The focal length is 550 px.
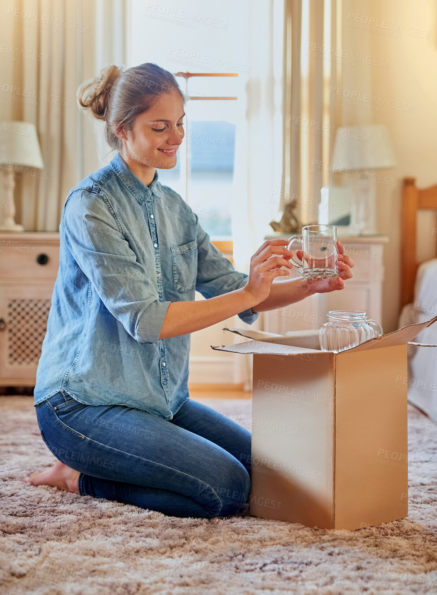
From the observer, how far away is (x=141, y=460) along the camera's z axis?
3.84 ft

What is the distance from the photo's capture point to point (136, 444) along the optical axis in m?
1.18

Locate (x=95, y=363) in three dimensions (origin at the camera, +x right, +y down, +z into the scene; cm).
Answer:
(-28, 15, 125)

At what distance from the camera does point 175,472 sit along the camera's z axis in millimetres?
1173

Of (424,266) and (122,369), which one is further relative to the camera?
(424,266)

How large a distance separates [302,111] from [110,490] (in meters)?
2.13

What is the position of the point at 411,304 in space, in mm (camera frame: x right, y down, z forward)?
(984, 38, 2812)

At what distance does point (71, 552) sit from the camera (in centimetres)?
106

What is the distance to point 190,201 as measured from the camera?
2.98 metres

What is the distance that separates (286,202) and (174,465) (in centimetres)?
183

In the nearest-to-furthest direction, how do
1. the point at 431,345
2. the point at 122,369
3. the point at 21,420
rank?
1. the point at 431,345
2. the point at 122,369
3. the point at 21,420

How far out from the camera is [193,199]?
299 cm

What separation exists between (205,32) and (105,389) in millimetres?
2247

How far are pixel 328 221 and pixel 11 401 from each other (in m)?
1.77

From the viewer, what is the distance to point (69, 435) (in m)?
1.23

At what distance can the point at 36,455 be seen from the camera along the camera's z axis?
170 centimetres

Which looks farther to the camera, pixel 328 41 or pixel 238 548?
pixel 328 41

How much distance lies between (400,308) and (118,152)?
2.03 m

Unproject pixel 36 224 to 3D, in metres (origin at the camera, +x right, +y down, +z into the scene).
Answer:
(-0.92, -0.37, 2.80)

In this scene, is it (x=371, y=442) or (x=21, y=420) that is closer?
(x=371, y=442)

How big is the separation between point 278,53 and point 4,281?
1723 mm

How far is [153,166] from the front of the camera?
1.36 metres

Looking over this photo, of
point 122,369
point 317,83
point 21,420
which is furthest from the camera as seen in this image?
point 317,83
